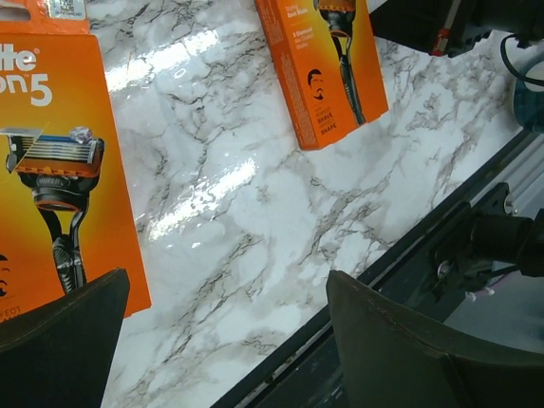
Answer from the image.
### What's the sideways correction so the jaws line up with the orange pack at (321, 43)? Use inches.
3 inches to the right, more or less.

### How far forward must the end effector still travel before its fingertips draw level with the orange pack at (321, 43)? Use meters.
That'd be 0.24 meters.

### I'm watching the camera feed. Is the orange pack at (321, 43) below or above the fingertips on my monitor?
In the photo, the orange pack at (321, 43) is above the fingertips.

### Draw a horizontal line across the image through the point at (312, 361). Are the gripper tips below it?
No.

